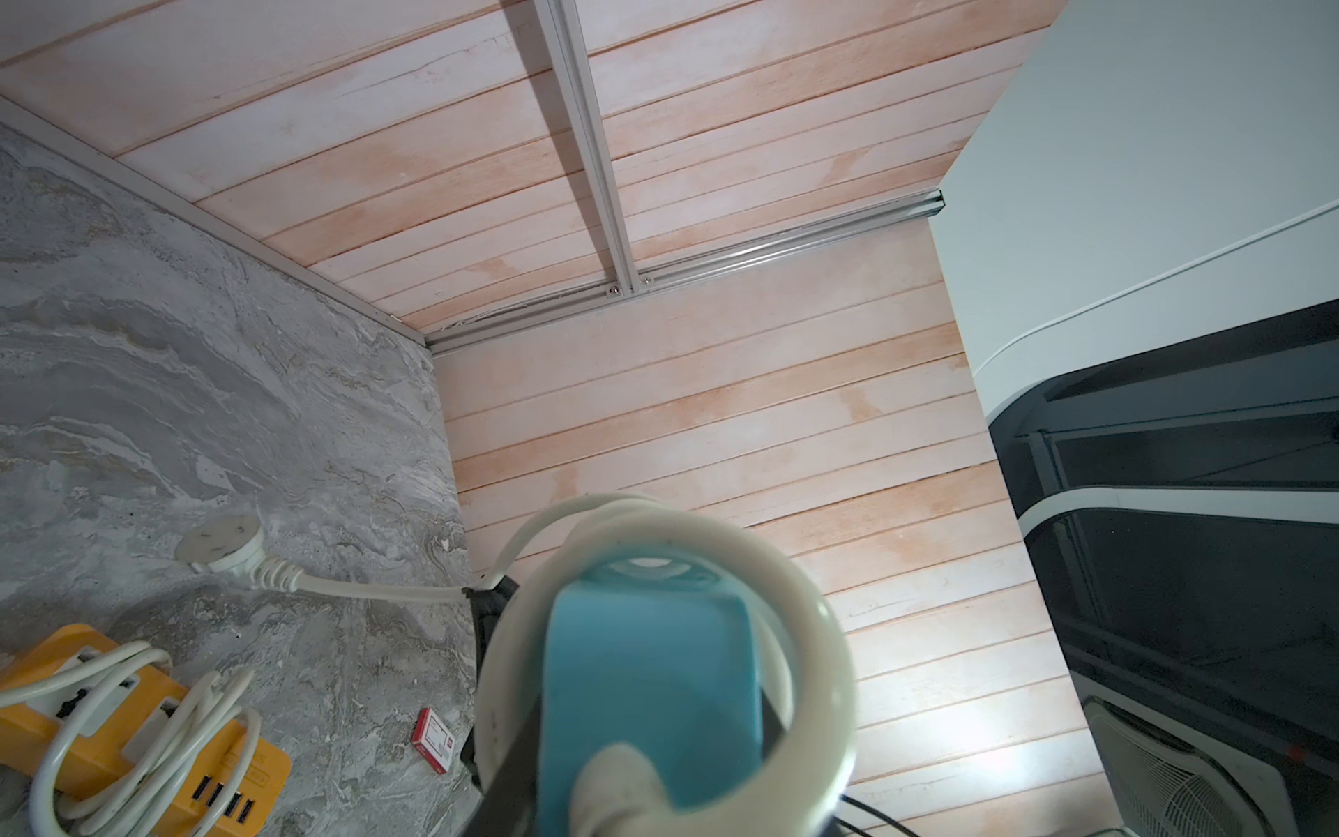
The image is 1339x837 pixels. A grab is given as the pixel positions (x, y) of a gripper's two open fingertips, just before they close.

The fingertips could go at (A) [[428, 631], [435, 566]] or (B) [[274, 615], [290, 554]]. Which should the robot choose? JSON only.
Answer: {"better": "B", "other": "off_balance"}

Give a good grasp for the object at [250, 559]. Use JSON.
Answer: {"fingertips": [[287, 606], [300, 563]]}

